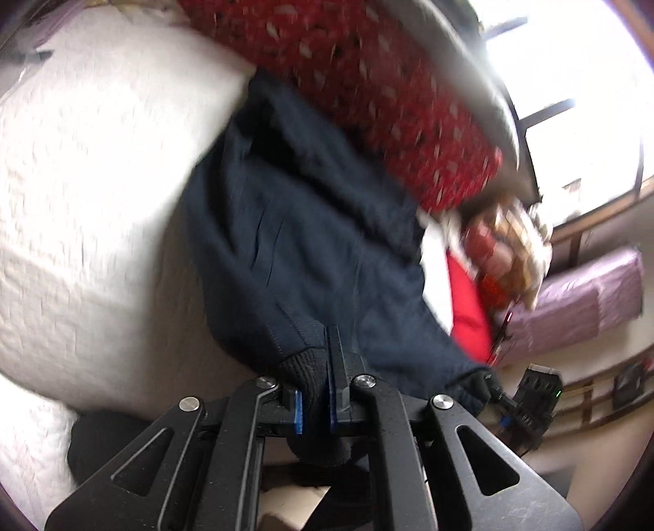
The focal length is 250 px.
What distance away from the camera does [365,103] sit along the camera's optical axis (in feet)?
1.619

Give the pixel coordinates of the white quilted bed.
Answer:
[90, 213]

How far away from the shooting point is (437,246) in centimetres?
68.6

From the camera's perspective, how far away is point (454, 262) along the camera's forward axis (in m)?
0.829

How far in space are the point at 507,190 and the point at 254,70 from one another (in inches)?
46.63

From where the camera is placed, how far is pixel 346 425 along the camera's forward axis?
64 mm

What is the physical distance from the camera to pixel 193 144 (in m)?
0.240

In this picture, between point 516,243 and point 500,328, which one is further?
point 500,328

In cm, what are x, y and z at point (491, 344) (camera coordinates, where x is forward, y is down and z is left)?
(99.5, 37.8, -88.4)

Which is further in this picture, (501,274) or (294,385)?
(501,274)

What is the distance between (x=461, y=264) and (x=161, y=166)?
0.988 metres

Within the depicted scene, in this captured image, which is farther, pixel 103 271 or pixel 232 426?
pixel 103 271

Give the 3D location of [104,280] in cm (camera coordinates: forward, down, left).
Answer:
(15.3, 0.9, 17.2)

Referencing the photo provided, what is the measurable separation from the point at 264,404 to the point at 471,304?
999 millimetres

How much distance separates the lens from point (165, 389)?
15.4cm

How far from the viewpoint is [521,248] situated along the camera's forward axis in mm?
835

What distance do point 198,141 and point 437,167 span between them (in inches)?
25.07

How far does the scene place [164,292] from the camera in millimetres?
184
